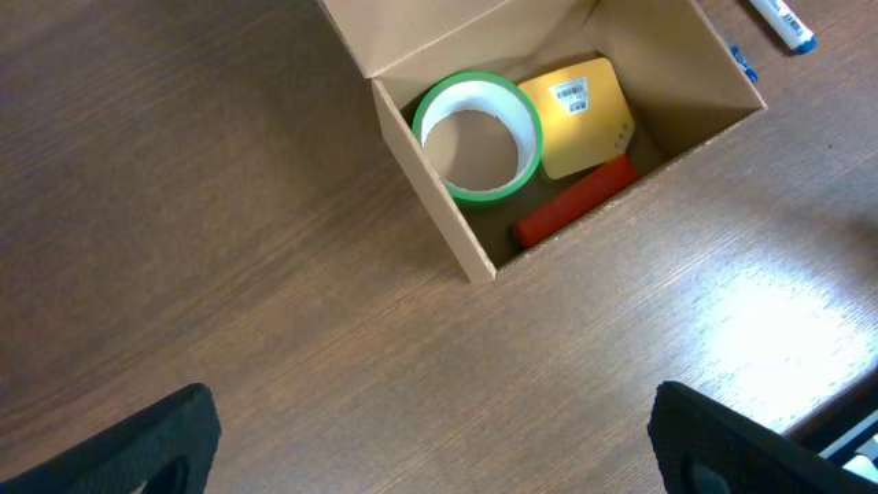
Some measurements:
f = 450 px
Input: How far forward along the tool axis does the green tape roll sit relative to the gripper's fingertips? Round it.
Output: About 0.26 m.
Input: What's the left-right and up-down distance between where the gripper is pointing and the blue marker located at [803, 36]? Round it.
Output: It needs 0.29 m right and 0.07 m up.
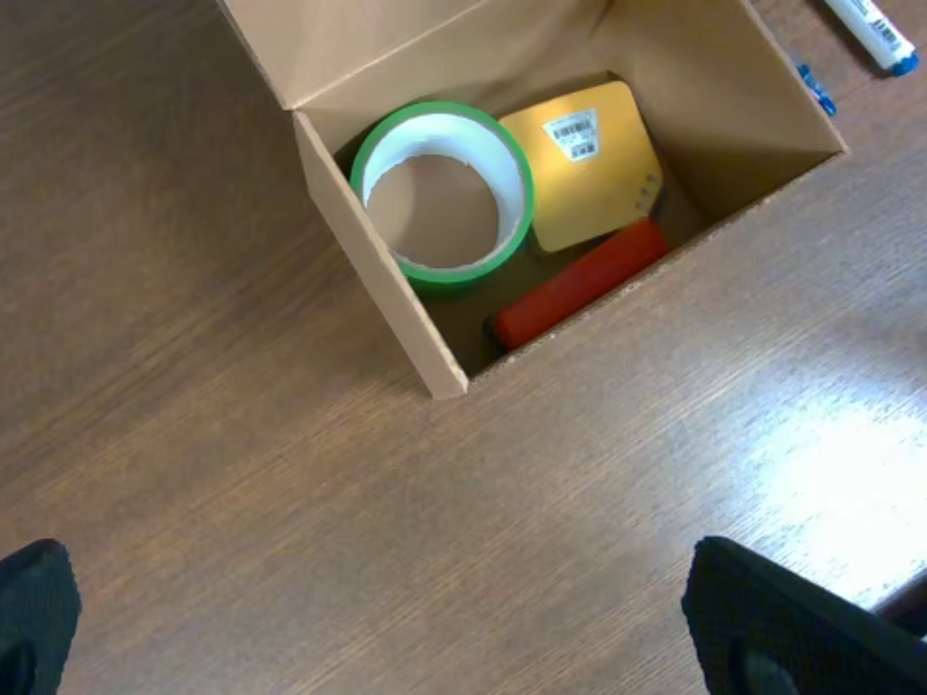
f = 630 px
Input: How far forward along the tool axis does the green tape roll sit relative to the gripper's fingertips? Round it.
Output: About 0.26 m.
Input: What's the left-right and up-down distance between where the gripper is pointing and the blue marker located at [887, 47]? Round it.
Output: It needs 0.29 m right and 0.07 m up.
